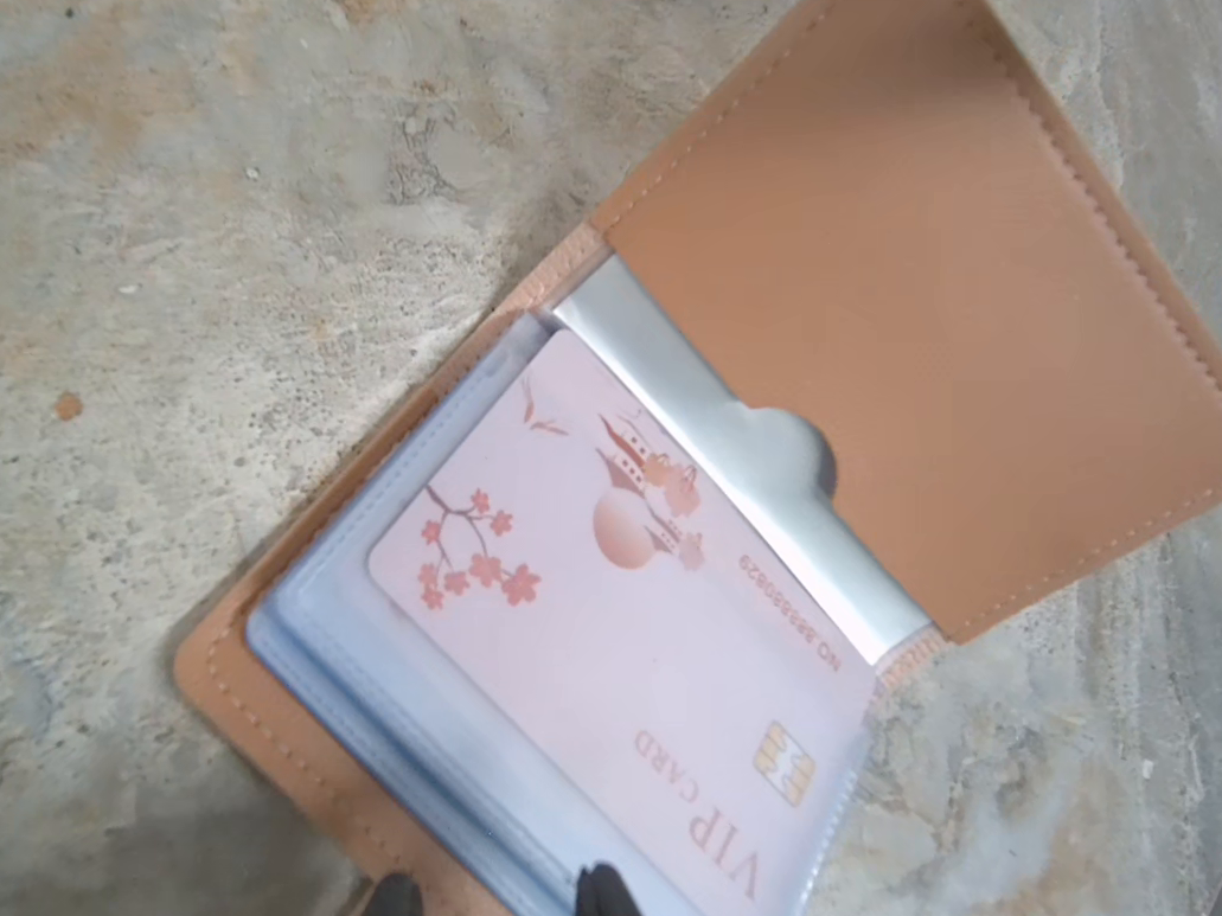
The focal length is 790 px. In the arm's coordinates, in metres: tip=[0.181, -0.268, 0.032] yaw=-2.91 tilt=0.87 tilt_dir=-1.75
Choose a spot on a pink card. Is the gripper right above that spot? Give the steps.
Pink card: pixel (578, 569)
Going straight down, the gripper lands at: (466, 878)
Error right in the image ≈ 0.017 m
Error up in the image ≈ 0.038 m
Image right, in the arm's axes = (cos(yaw), sin(yaw)) = (cos(-2.91), sin(-2.91)) = (-0.973, -0.230)
Image up, in the arm's axes = (-sin(yaw), cos(yaw)) = (0.230, -0.973)
Move = error right × image right + error up × image up = 0.017 × (-0.973, -0.230) + 0.038 × (0.230, -0.973) = (-0.008, -0.041) m
Target = tip + move = (0.181, -0.268) + (-0.008, -0.041) = (0.173, -0.309) m
Distance to move = √((-0.008)² + (-0.041)²) = 0.042 m
Lined up (within 0.02 m)? 0.042 ≥ 0.02, so no
